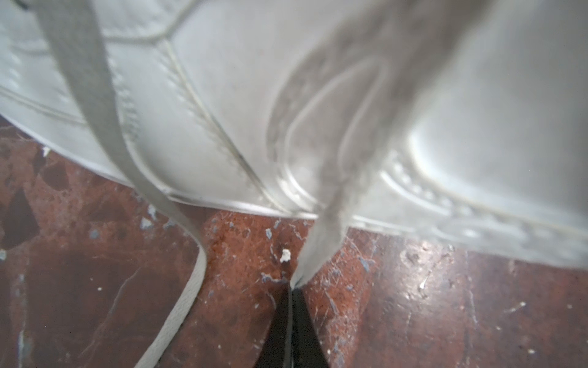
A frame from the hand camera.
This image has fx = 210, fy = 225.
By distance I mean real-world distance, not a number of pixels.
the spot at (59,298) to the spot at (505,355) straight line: 22.1 cm.
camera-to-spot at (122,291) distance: 10.8 cm.
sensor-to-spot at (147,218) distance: 10.6 cm.
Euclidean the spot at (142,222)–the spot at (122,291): 3.6 cm.
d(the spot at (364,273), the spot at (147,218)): 11.0 cm.
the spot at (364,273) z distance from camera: 9.5 cm.
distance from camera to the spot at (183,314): 10.3 cm.
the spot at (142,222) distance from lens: 10.6 cm.
